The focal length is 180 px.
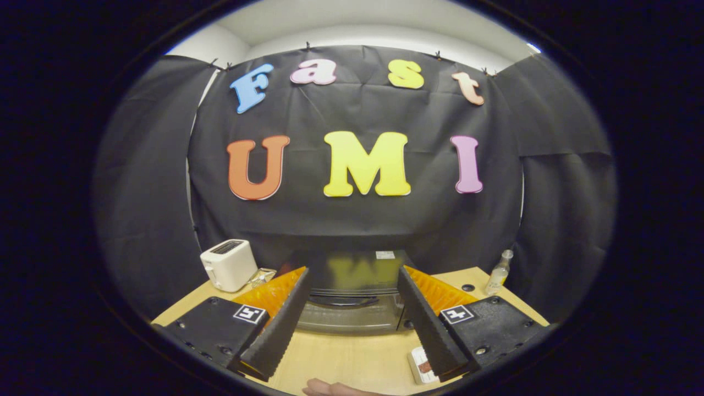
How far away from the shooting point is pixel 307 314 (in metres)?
0.344

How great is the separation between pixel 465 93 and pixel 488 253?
99.6 cm

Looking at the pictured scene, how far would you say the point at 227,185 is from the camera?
2.086 feet

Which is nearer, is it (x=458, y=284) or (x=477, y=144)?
(x=458, y=284)

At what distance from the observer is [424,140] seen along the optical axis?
680 mm

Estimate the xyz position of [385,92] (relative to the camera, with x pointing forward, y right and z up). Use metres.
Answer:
(0.663, 0.131, 0.578)

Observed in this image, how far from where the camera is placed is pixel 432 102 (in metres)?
0.667

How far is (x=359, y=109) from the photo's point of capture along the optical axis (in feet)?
2.210

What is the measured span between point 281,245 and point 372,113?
0.743 metres

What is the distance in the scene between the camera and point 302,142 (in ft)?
2.183

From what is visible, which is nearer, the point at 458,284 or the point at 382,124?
the point at 458,284

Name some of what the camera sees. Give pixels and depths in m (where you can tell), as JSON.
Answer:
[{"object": "curved door handle", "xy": [343, 300], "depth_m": 0.269}, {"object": "wooden desk", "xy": [341, 358]}]

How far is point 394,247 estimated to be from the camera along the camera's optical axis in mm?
680

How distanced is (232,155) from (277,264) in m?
0.599

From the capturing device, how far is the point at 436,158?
67.6 centimetres

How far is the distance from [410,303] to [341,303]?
0.220 metres

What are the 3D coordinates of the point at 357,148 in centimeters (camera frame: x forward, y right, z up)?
(68.1, 0.1, 24.1)
